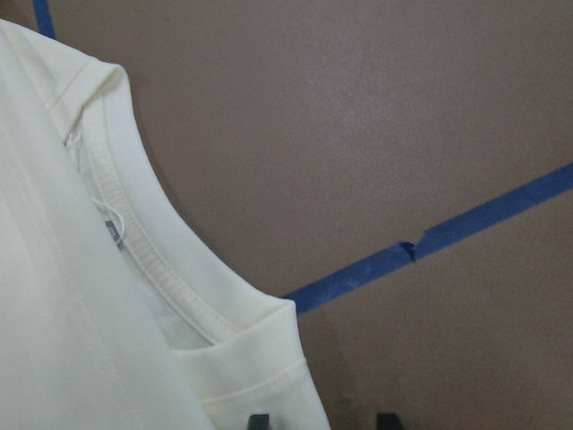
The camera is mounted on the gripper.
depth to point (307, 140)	20.1cm.
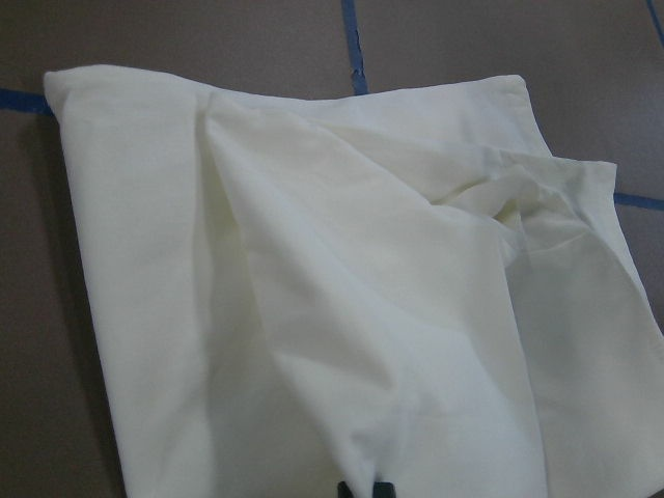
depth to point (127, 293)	19.1cm.
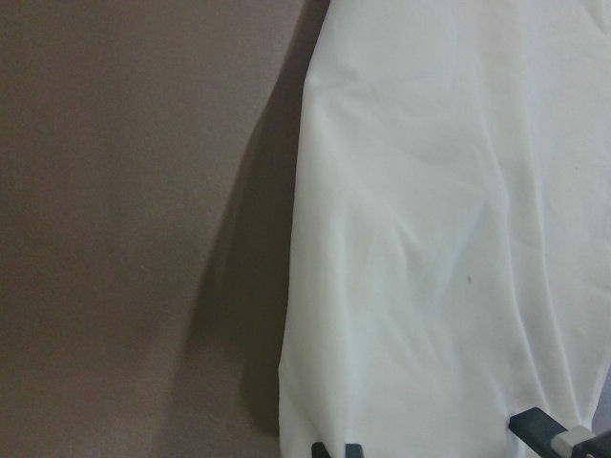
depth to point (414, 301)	21.1cm.
